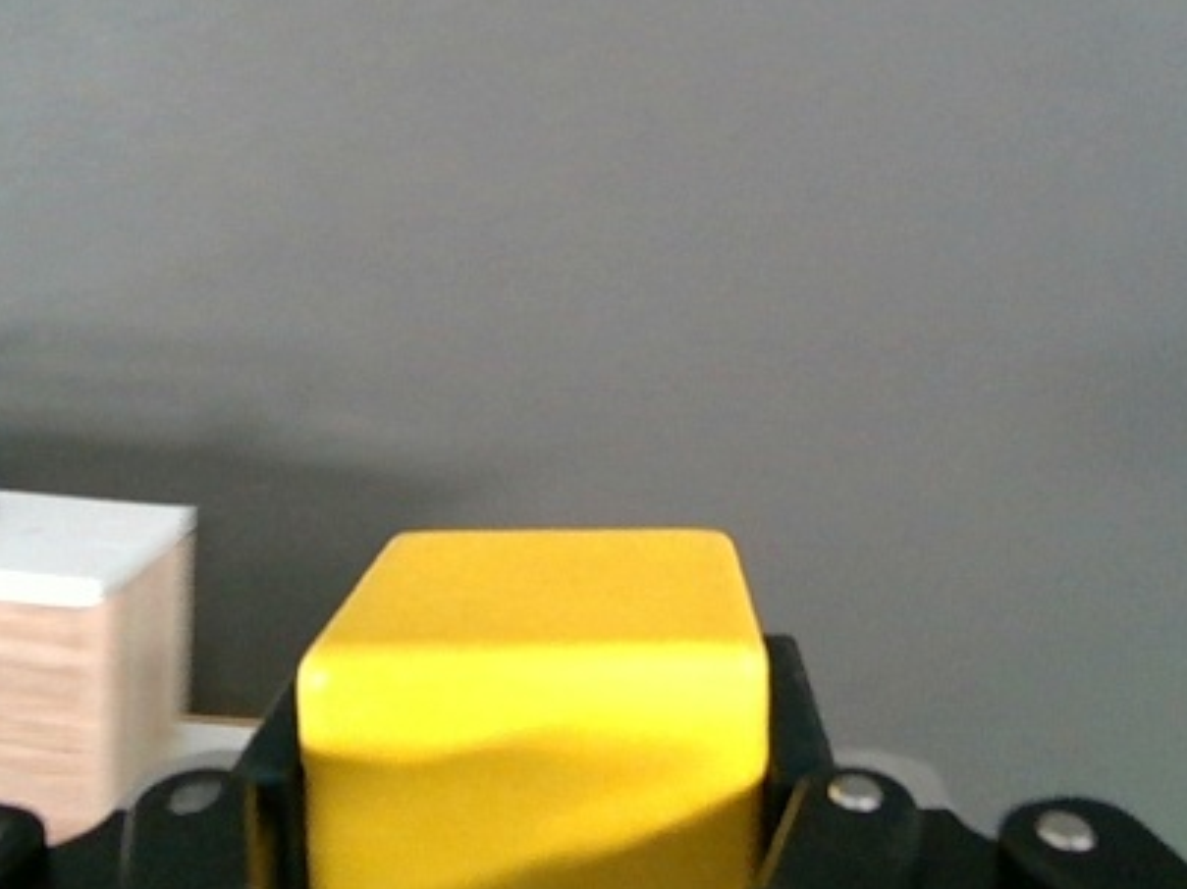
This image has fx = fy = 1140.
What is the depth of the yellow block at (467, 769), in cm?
13.1
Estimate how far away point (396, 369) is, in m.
0.54
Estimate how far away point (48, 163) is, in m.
0.52
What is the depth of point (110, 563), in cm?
39.1
